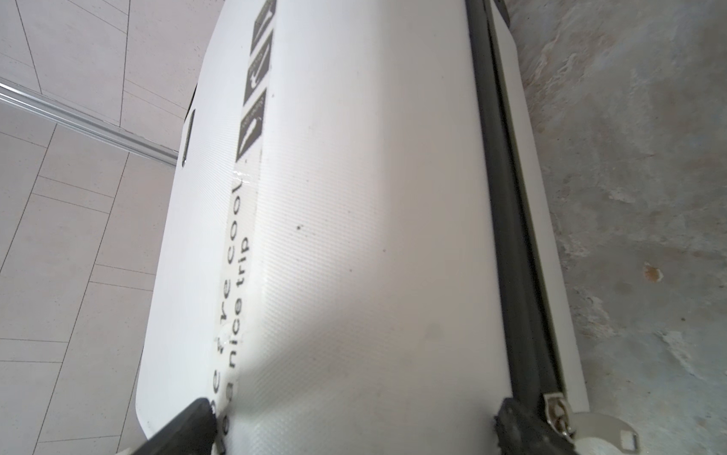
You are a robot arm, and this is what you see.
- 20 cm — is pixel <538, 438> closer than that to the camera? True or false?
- True.
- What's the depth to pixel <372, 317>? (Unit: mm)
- 79 mm.
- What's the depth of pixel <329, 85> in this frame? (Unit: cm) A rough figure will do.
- 10 cm.
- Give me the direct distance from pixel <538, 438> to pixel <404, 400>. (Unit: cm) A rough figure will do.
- 3 cm.
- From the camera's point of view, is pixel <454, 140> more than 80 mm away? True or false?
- True.
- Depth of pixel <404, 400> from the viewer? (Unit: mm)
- 75 mm.
